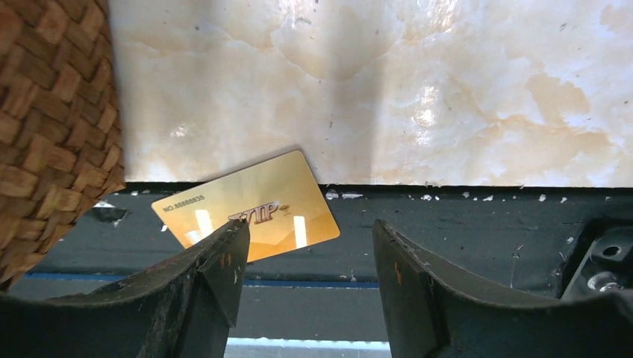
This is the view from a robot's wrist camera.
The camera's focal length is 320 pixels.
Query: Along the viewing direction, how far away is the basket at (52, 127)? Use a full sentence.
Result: The basket at (52, 127) appears at a camera distance of 103 mm.
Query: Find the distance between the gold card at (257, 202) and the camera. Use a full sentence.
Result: By my estimate, the gold card at (257, 202) is 162 mm from the camera.
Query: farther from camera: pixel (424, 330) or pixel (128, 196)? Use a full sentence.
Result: Comparing pixel (128, 196) and pixel (424, 330), the more distant object is pixel (128, 196).
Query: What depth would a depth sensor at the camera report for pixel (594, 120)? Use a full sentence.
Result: Pixel (594, 120) is at a depth of 134 mm.
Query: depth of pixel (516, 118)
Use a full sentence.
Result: From where the picture was taken, pixel (516, 118) is about 135 mm away.
